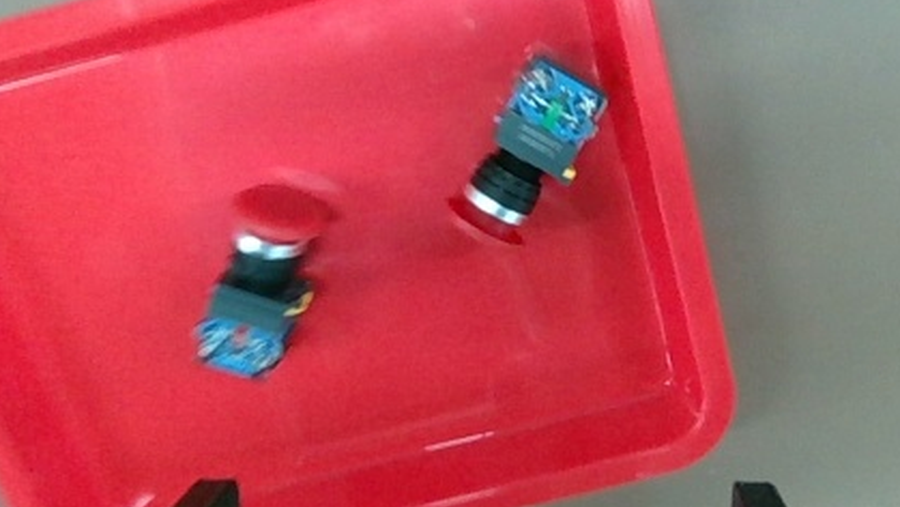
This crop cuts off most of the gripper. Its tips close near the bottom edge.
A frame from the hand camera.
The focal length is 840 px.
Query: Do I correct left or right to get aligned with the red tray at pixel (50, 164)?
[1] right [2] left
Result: 2
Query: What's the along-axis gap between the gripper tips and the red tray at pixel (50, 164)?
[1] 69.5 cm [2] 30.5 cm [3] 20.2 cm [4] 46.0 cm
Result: 3
